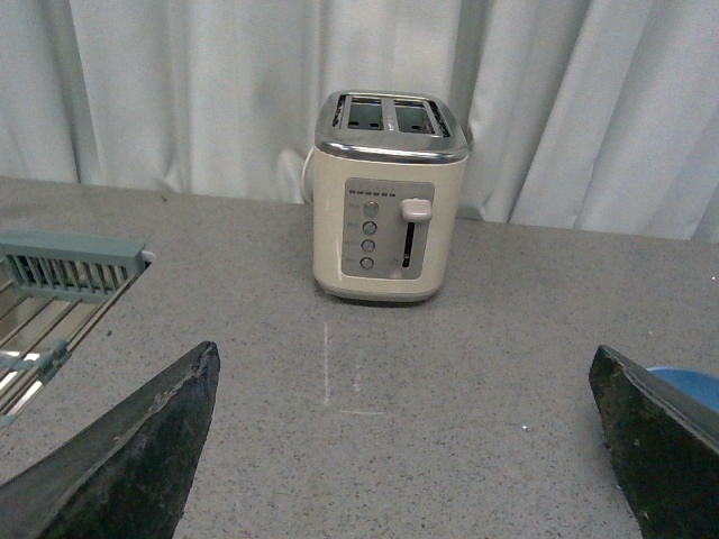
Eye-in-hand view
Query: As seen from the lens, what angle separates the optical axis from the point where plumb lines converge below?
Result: 58 deg
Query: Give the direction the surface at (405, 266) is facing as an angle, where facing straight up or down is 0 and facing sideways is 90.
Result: 84 deg
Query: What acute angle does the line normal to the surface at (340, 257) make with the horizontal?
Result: 4 deg
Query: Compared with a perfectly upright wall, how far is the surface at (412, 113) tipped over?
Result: 80 deg
